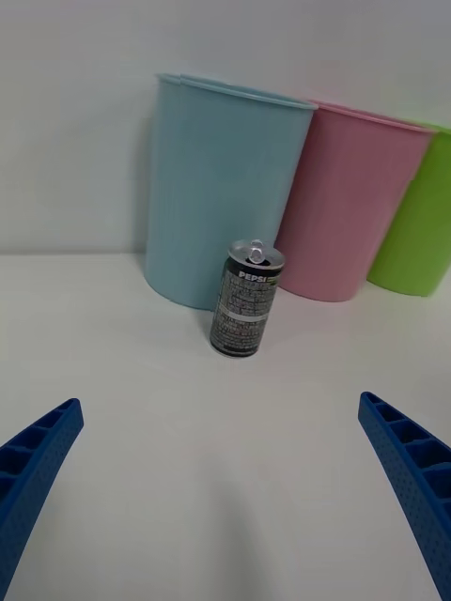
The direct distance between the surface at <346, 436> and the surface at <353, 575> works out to 10.2 cm.
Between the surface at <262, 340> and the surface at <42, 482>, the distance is 29.5 cm.
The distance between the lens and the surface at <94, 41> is 37.3 cm.
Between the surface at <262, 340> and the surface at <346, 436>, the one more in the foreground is the surface at <346, 436>.
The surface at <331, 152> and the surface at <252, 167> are 11.5 cm apart.
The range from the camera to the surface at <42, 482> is 11.7 cm.
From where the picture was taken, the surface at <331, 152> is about 39.9 cm away.
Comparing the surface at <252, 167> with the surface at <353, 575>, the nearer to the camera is the surface at <353, 575>.
